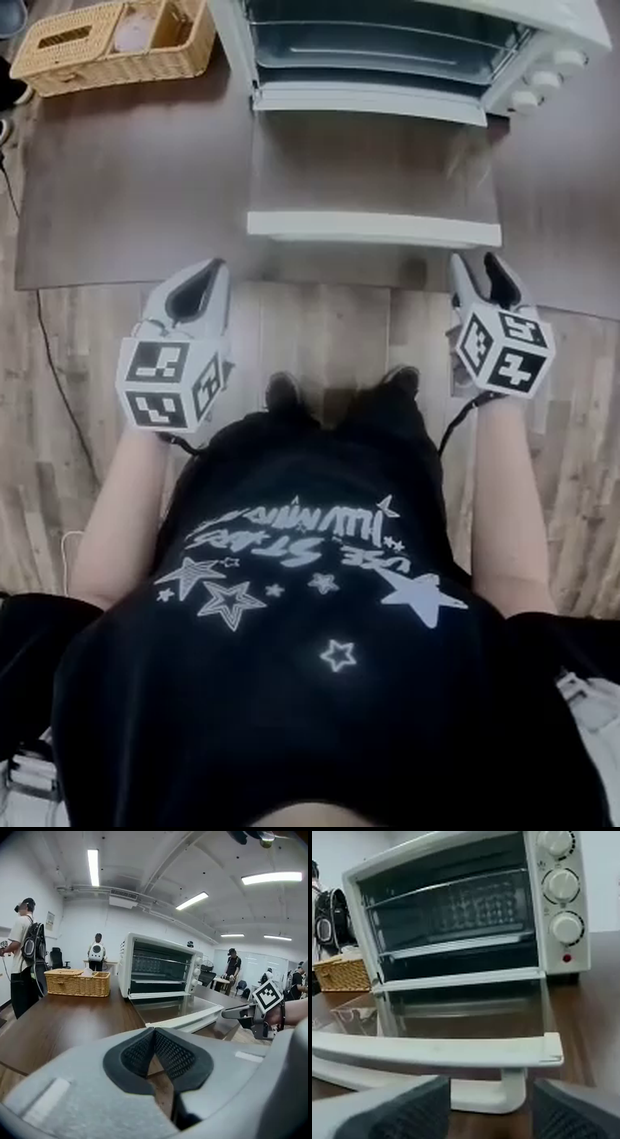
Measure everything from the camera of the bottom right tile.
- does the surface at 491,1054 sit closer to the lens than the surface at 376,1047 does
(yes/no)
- Yes.
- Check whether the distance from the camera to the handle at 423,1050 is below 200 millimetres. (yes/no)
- Yes.
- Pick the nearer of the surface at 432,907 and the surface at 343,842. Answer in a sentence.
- The surface at 432,907 is closer.
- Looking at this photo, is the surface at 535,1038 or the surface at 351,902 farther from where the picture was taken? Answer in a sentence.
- My answer is the surface at 351,902.
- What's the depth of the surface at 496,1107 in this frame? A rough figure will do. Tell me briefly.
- Roughly 128 millimetres from the viewpoint.
